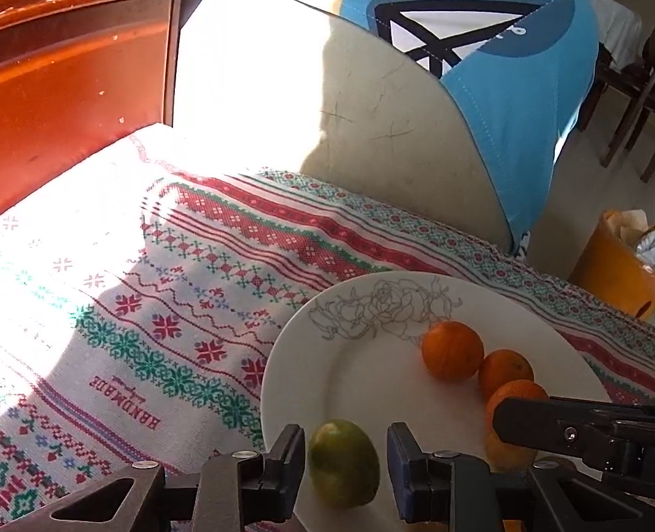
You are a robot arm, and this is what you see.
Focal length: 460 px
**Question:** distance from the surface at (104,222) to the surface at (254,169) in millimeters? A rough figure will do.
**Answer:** 127 mm

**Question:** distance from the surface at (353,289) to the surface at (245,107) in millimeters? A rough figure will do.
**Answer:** 201 mm

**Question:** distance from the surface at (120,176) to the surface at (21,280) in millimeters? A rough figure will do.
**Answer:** 114 mm

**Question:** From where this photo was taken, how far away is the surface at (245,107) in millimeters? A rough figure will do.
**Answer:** 366 mm

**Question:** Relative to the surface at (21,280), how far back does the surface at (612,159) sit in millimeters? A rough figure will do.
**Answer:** 1652 mm

